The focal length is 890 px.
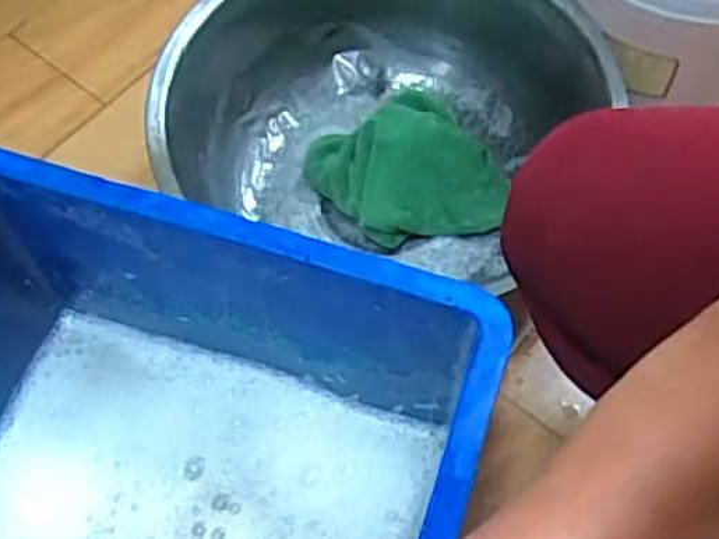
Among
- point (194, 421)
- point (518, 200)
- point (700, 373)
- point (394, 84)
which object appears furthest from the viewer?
point (394, 84)

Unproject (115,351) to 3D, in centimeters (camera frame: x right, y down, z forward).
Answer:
(-18.9, 6.3, 69.5)

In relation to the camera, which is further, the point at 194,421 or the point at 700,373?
the point at 194,421

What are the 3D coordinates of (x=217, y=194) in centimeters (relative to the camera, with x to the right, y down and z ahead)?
(-12.5, -6.6, 78.6)

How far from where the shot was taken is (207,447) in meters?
0.66

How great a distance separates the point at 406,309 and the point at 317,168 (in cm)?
30.2

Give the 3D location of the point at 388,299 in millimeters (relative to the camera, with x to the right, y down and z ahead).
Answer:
(17, 17, 515)

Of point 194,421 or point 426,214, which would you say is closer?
point 194,421

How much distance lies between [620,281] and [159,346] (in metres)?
0.37

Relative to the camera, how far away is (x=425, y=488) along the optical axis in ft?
2.12

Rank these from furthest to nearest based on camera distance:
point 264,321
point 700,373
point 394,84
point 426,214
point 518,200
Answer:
point 394,84
point 426,214
point 264,321
point 518,200
point 700,373

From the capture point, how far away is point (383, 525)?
630 mm

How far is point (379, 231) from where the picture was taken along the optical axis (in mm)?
772

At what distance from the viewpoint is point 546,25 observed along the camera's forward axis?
0.78 m

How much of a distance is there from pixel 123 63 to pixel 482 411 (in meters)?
0.62

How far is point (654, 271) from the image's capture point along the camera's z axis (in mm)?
463

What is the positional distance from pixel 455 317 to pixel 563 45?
0.37 meters

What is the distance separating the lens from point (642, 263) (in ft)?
1.51

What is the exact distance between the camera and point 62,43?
0.93 m

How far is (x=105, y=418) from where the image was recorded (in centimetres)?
67.5

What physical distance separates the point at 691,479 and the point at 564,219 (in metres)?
0.21

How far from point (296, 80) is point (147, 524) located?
0.43 m

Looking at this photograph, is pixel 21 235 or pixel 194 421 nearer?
pixel 21 235
